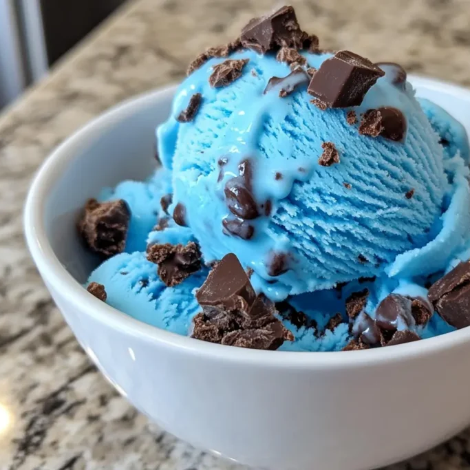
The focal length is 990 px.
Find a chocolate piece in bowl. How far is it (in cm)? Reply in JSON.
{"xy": [236, 311], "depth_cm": 20.2}
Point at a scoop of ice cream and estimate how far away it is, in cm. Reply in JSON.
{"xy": [301, 184], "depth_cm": 21.6}
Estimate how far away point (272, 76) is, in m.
0.224
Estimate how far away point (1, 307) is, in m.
0.265
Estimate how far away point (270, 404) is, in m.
0.184
